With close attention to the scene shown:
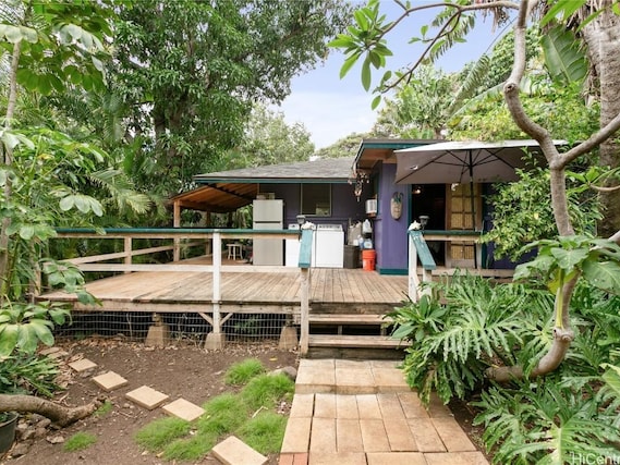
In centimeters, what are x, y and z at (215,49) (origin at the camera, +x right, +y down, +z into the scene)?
(-276, -532, 898)

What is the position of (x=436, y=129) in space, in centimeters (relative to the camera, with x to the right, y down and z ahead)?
(604, -494, 1463)

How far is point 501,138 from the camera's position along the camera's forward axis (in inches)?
203

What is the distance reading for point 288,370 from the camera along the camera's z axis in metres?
3.33

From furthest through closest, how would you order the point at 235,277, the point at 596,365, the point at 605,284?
1. the point at 235,277
2. the point at 596,365
3. the point at 605,284

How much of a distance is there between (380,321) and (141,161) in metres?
8.43

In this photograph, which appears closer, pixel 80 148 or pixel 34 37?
pixel 34 37

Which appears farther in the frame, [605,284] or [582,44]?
[582,44]

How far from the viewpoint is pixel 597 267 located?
5.15 feet

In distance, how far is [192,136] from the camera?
31.6 feet

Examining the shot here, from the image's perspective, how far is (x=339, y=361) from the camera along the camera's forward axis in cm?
348

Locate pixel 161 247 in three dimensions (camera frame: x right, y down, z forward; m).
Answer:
(-3.68, 0.38, 7.68)

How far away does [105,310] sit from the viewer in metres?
4.55

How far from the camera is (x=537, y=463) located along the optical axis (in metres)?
1.79

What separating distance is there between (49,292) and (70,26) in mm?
4070

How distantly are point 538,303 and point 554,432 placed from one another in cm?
128

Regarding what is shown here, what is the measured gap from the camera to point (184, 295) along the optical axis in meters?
4.44

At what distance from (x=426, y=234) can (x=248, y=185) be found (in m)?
6.27

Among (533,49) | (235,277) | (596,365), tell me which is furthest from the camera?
(533,49)

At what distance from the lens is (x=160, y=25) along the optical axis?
26.7ft

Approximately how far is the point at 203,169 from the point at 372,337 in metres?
8.16

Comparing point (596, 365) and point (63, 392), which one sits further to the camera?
point (63, 392)

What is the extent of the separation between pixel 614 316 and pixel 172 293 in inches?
199
